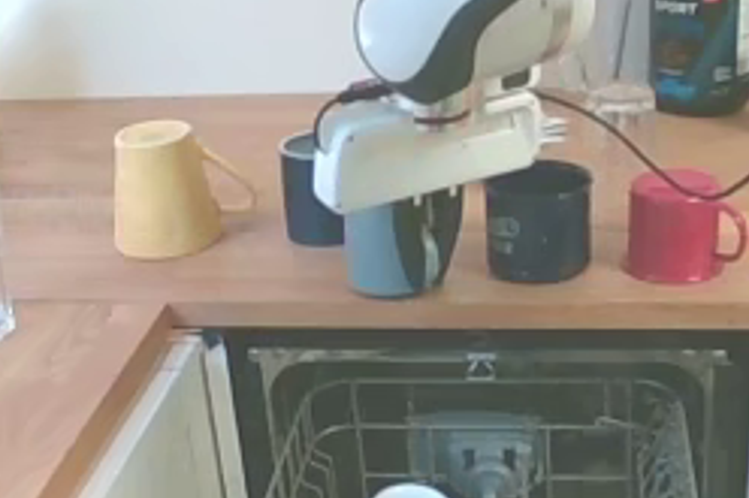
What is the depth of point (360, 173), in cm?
93.8
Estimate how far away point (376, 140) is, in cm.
93.2
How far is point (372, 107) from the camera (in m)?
0.935
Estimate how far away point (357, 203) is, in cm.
94.9
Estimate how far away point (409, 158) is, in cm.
95.5
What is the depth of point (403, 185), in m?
0.963
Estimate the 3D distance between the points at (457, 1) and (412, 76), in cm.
6.3
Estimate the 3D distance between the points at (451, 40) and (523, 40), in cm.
7.2
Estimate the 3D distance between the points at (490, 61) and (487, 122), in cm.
19.3
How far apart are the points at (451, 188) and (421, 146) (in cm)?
5.8
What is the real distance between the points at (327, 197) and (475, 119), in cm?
14.0
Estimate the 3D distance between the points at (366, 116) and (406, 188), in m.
0.073
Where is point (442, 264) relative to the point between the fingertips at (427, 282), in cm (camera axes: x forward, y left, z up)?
-1.5, -1.2, 1.6
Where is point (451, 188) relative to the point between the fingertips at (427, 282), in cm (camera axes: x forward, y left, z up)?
-4.5, -1.8, 8.0
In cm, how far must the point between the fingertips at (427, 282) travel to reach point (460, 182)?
9.9
